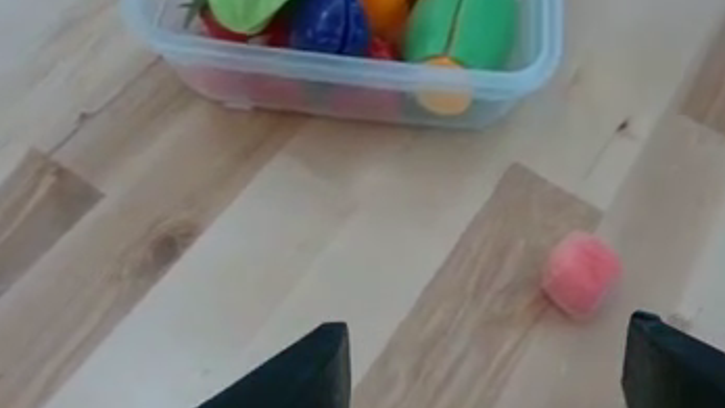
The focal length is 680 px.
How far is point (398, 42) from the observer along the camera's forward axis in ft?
1.012

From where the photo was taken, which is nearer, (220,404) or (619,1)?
(220,404)

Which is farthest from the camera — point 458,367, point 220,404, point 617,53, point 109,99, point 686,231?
point 617,53

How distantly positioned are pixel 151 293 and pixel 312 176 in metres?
0.081

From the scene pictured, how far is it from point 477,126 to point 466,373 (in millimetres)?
112

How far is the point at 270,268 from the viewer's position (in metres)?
0.275

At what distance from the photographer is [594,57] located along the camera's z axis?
337mm

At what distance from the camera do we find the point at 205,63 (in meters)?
0.269

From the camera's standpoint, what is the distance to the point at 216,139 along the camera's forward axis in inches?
12.03

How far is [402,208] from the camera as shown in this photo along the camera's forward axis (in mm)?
290

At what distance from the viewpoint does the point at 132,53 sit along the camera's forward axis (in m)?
0.329

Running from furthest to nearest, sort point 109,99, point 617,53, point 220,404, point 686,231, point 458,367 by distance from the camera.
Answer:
point 617,53
point 109,99
point 686,231
point 458,367
point 220,404

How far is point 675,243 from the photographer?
0.284m

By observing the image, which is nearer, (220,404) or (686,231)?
(220,404)

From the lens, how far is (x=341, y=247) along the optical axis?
280 mm

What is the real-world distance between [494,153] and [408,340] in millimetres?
97

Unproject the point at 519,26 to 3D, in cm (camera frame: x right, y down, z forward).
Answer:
(6.9, -7.7, 29.4)

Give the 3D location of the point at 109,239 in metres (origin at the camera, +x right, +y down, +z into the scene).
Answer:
(-0.101, 0.014, 0.280)

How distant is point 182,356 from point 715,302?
21.6 cm

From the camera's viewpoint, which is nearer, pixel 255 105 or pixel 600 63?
pixel 255 105

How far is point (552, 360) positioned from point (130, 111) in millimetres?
211

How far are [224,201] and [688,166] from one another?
211mm

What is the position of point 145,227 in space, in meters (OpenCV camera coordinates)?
(-0.088, 0.010, 0.283)
